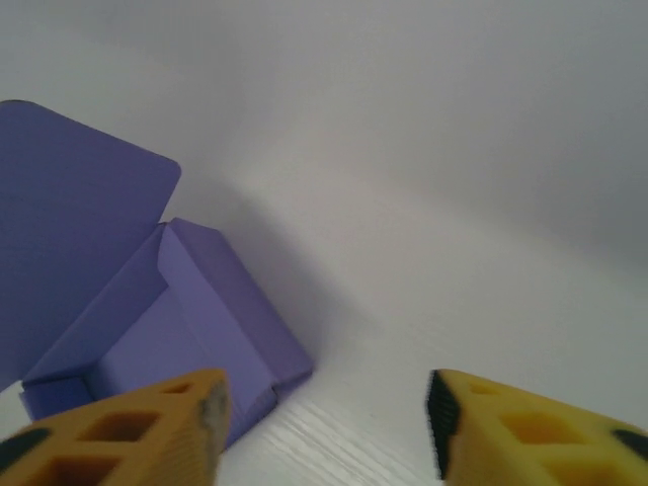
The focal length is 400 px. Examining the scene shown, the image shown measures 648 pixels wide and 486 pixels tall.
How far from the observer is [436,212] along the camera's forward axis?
0.196m

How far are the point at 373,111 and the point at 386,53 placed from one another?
33 millimetres

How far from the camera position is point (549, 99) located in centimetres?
18.1

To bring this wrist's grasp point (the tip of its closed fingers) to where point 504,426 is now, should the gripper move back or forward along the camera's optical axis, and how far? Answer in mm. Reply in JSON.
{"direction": "back", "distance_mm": 23}

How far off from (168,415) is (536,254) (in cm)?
16.6

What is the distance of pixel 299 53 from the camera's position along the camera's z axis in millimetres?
233

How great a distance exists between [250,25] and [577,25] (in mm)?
181

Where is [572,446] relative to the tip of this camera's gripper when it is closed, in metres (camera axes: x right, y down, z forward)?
(0.037, -0.004, -0.033)

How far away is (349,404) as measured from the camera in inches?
8.01

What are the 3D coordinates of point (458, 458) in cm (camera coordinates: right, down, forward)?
(2.5, 4.1, 7.4)

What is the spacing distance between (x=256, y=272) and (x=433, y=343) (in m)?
0.105

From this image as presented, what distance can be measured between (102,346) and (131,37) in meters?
0.221

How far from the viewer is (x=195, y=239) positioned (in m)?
0.210

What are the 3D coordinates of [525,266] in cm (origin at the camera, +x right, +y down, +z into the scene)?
(9.1, 1.1, 17.9)

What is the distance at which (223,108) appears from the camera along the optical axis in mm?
250

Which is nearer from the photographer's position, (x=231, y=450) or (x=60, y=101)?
(x=231, y=450)

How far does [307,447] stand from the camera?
21.0 centimetres

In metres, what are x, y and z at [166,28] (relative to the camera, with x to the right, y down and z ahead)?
(-0.112, -0.150, 0.275)

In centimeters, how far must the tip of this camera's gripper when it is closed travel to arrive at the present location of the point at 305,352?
12.1

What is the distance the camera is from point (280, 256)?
226mm

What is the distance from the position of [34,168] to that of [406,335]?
17.3cm

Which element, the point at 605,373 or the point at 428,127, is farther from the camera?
the point at 428,127

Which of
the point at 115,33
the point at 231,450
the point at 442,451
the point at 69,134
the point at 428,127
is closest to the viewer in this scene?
the point at 442,451

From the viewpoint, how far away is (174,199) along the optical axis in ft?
0.847

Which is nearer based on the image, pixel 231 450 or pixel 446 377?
pixel 446 377

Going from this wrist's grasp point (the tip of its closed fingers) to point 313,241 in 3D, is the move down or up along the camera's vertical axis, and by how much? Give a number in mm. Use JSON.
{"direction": "up", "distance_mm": 36}

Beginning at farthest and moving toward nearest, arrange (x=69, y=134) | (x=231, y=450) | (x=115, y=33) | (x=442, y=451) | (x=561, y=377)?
(x=115, y=33) → (x=231, y=450) → (x=561, y=377) → (x=69, y=134) → (x=442, y=451)
